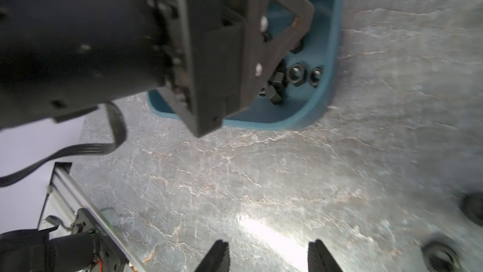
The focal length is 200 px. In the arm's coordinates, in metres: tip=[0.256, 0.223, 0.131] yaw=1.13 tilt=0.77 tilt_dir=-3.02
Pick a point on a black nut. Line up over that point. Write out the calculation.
Black nut: at (440, 257)
Where the gripper would land: (320, 214)
Gap right in the picture: about 0.091 m
Gap up in the picture: about -0.021 m
Picture right, in the arm's axes = (cos(yaw), sin(yaw)) = (cos(1.13), sin(1.13)) = (0.427, 0.904)
Picture up, in the arm's axes = (-sin(yaw), cos(yaw)) = (-0.904, 0.427)
Move = gap right * picture right + gap up * picture up = 0.091 * (0.427, 0.904) + (-0.021) * (-0.904, 0.427) = (0.058, 0.073) m
Goal = tip + move = (0.256, 0.223) + (0.058, 0.073) = (0.314, 0.296) m
Distance to move = sqrt(0.058^2 + 0.073^2) = 0.093 m
Lined up before moving (within 0.02 m)? 0.093 >= 0.02, so no
